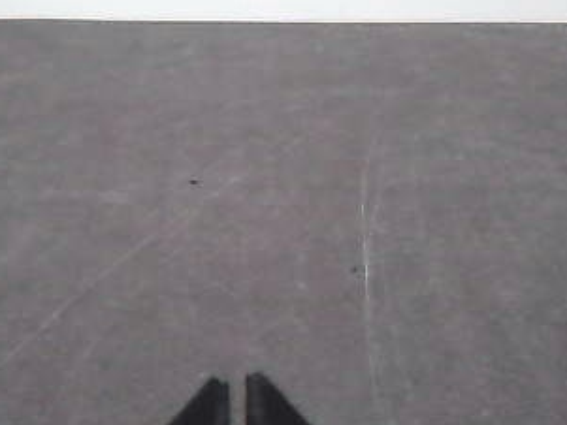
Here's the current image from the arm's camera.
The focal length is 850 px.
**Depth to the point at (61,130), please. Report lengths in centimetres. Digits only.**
51

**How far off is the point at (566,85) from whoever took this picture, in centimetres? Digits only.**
63

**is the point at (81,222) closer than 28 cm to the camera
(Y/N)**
N

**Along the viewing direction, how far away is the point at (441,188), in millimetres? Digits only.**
474

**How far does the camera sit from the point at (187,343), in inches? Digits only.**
13

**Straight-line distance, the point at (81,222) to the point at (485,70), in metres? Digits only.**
0.36

